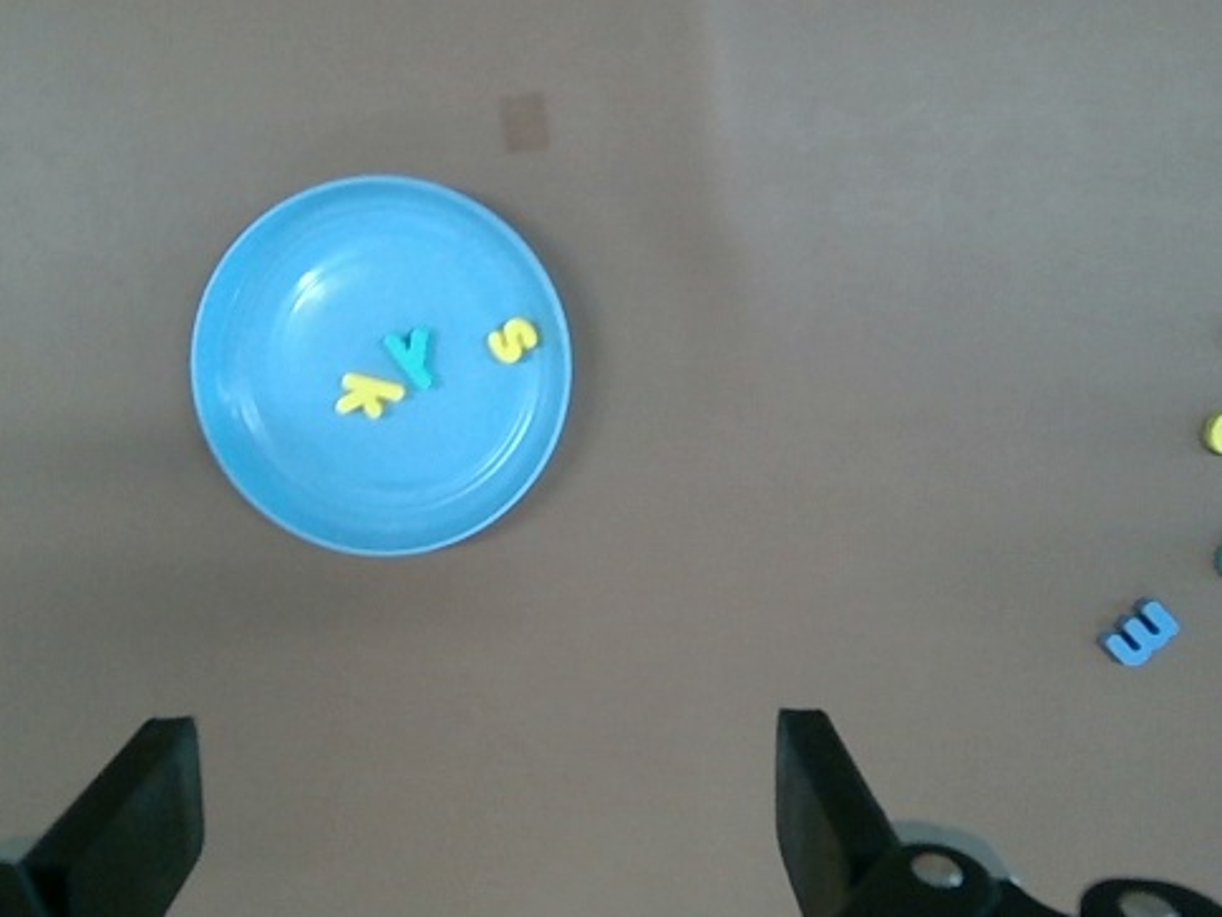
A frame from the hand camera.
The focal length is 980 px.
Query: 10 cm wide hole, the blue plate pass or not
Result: no
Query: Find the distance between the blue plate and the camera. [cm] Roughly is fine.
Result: 52 cm from the camera.
